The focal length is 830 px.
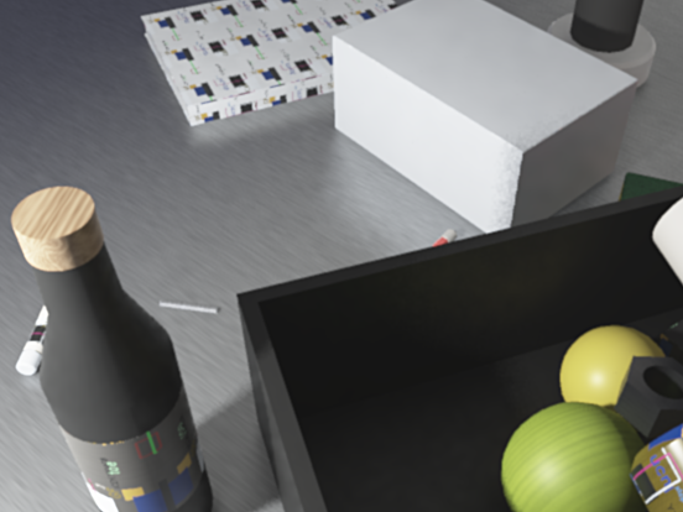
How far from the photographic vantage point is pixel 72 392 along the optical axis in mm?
368

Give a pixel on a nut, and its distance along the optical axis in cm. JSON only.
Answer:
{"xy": [652, 406], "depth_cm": 39.7}

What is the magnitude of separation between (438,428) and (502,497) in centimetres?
6.0

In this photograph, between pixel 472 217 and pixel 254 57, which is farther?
pixel 254 57

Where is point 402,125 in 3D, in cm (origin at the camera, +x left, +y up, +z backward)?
(-4.9, 10.5, -66.3)

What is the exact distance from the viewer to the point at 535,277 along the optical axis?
50.2 centimetres

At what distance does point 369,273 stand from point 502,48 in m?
0.30

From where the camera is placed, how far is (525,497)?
16.70 inches

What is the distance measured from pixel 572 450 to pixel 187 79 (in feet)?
1.67

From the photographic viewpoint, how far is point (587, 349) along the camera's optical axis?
485 mm

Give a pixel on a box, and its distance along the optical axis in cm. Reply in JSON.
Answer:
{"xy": [480, 106], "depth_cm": 60.6}

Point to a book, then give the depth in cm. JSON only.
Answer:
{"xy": [259, 45], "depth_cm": 80.7}

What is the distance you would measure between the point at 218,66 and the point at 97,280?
0.48m

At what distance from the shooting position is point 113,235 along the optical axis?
65.3cm

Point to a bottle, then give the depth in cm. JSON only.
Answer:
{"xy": [113, 381], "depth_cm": 36.6}

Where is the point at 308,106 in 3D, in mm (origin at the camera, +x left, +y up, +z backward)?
(30, 138, -769)

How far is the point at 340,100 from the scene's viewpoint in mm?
717

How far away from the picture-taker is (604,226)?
0.49 meters

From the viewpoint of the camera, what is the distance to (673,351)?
517 millimetres
